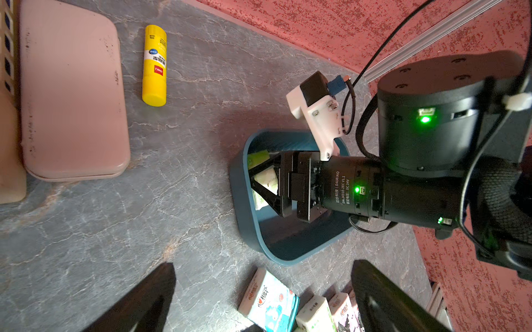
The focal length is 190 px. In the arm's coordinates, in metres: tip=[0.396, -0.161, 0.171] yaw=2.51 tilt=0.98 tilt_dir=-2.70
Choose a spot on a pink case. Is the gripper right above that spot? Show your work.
Pink case: at (72, 101)
Spot straight below the gripper: (184, 252)
Gap right in the image ≈ -0.122 m
Gap up in the image ≈ 0.125 m
Image right, in the arm's axes = (cos(yaw), sin(yaw)) = (cos(2.51), sin(2.51)) = (-0.807, 0.590)
Image up, in the arm's axes = (-sin(yaw), cos(yaw)) = (-0.590, -0.807)
Move = gap right · image right + gap up · image up = -0.122 · (-0.807, 0.590) + 0.125 · (-0.590, -0.807) = (0.025, -0.173) m
Goal = tip + move = (0.396, -0.161) + (0.025, -0.173) = (0.421, -0.334) m
Length of the move = √(0.025² + (-0.173)²) = 0.175 m
Lined up (within 0.02 m)? 0.175 ≥ 0.02, so no
